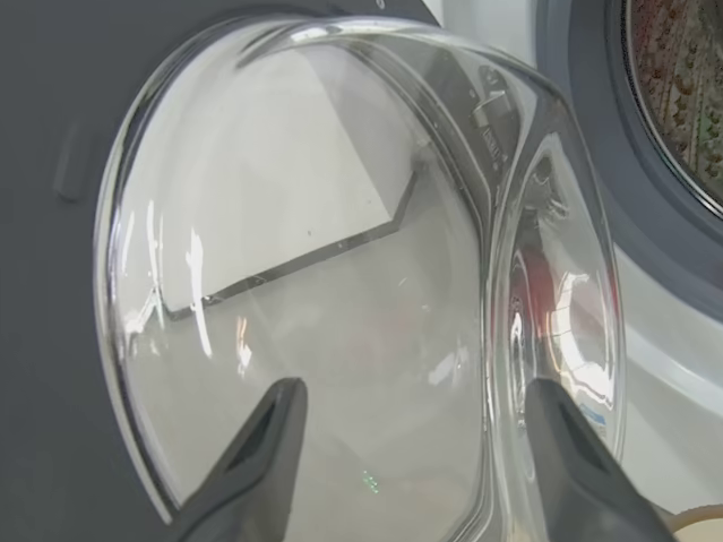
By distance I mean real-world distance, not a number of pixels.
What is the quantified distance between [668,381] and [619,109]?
0.735 ft

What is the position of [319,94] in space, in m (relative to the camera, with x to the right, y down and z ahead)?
(-0.017, -0.070, 0.226)

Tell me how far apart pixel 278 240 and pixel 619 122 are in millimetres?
310

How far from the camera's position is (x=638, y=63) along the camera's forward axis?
405 mm

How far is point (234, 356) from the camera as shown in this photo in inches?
7.54

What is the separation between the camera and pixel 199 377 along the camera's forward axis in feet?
0.606

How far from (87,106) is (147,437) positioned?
0.108 metres

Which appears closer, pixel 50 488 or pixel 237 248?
pixel 50 488

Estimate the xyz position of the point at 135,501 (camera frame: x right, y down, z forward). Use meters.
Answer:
(-0.070, 0.071, 0.170)

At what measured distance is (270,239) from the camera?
0.204 m

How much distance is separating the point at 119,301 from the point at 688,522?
473mm

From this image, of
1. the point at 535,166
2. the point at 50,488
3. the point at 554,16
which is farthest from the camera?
the point at 554,16

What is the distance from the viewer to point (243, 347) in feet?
0.635

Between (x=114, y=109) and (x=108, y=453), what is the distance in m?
0.112

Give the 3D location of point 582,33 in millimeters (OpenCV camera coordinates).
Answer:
(143, -154, 358)

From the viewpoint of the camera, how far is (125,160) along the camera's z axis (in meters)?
0.189

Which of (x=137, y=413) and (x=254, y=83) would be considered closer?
(x=137, y=413)

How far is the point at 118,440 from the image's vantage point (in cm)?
17.0

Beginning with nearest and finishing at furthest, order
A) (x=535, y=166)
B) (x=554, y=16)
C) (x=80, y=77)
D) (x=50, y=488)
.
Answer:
(x=50, y=488)
(x=80, y=77)
(x=535, y=166)
(x=554, y=16)

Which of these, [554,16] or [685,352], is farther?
[685,352]

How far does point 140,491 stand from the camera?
17.2cm

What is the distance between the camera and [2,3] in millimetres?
173

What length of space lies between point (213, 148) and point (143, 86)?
0.032 metres
